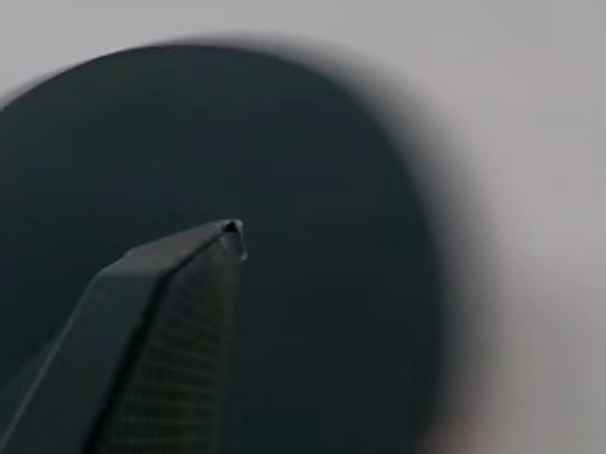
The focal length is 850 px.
Estimate how far from the lens the point at (103,284) is.
=> 3.2 inches
Estimate how far from the lens the point at (114,314) is.
=> 3.0 inches
Checking: how far is the point at (114,314) from the point at (80,393)?
=> 0.4 inches
how far away is the point at (197,420) from the camera in this shot
=> 3.4 inches
From where this photo was taken, how far away is the point at (137,276)?
=> 3.2 inches
